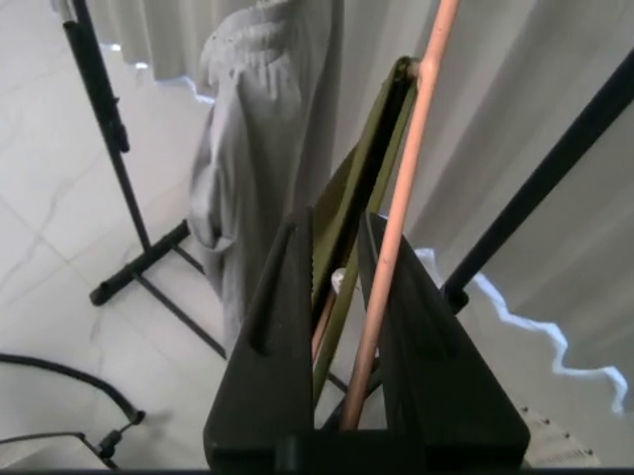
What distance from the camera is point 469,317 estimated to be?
1360 mm

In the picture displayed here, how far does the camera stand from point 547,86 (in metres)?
0.894

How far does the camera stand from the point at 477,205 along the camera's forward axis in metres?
1.208

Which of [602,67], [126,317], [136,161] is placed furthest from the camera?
[136,161]

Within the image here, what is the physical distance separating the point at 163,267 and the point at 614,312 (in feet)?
4.192

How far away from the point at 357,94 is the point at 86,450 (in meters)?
1.094

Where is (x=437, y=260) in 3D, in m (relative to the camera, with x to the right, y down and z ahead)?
(0.407, 0.077, 1.460)

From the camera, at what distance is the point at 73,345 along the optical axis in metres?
1.125

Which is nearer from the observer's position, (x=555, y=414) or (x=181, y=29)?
(x=555, y=414)

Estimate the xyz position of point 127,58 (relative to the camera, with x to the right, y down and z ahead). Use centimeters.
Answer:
(-80.9, -76.4, 176.9)

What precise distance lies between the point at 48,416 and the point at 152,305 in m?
0.370

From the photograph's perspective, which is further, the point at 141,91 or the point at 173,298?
the point at 141,91

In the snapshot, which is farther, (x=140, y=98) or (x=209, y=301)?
(x=140, y=98)

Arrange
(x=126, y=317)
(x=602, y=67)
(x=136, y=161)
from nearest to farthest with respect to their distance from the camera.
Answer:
(x=602, y=67) < (x=126, y=317) < (x=136, y=161)

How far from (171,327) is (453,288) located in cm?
90.5

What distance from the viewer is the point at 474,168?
45.06 inches

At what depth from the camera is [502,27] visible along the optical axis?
2.863ft

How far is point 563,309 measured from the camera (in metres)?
1.267

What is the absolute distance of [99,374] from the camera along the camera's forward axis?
109.5cm

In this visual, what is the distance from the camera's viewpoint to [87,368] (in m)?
1.097

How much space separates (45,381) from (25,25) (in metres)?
1.683

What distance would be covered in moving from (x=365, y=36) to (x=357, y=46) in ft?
0.131

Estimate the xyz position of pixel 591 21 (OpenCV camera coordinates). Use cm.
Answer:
(48.4, -38.2, 76.2)
